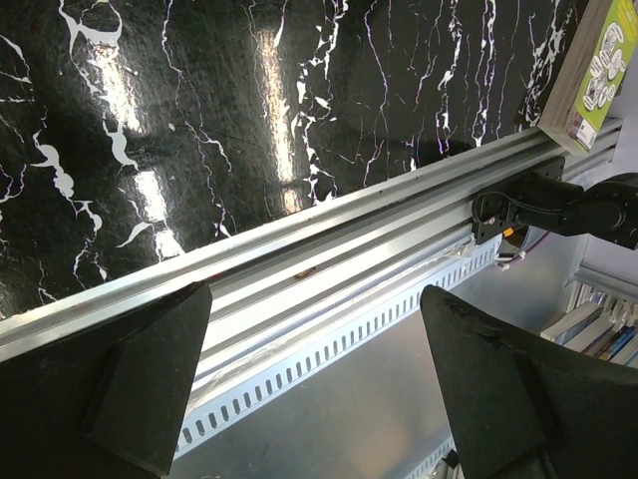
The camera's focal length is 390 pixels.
camera to the spot at pixel x=297, y=378 distance pls
(Unit: centimetres) Round it. Return JSON. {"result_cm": 37}
Determine the distance from the spot at pixel x=180, y=448 to the spot at pixel x=297, y=378. (Unit: centimetres) Round it. Return JSON. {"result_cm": 11}
The spot at pixel x=180, y=448 or the spot at pixel x=126, y=399: which one is nearer the camera? Return JSON. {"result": "spot at pixel x=126, y=399"}
I'd like the distance from the camera to the spot at pixel x=558, y=436. (Unit: centimetres) Round it. Return JSON. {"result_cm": 7}
Report the point-to-point distance between the spot at pixel x=558, y=436 and the spot at pixel x=41, y=309. (Unit: centimetres) Round it. Return JSON. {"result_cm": 25}
Would you say the spot at pixel x=41, y=309 or the spot at pixel x=443, y=301 is farther from the camera? Return JSON. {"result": "spot at pixel x=41, y=309"}
